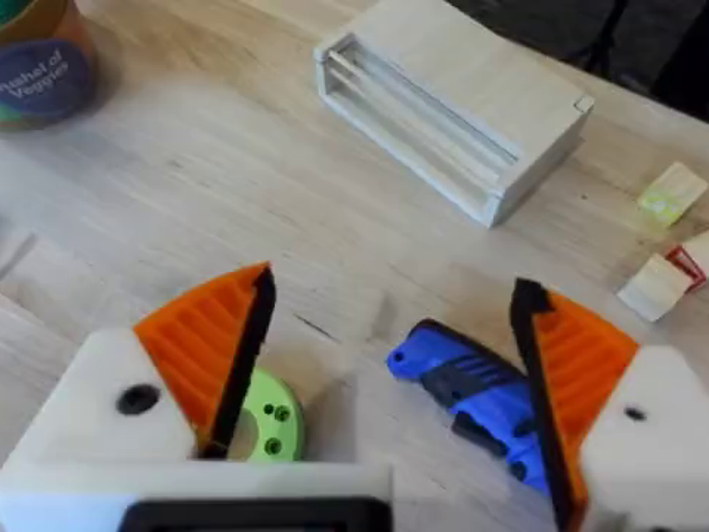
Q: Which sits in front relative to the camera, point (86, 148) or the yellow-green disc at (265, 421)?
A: The yellow-green disc at (265, 421)
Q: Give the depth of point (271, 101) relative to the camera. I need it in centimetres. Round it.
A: 46 centimetres
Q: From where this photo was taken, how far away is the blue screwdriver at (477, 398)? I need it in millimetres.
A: 312 millimetres
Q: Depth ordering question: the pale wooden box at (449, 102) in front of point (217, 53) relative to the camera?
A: Yes
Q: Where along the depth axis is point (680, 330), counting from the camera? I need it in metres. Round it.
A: 0.36 metres
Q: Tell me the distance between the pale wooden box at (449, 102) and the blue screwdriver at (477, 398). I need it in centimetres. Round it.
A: 21 centimetres
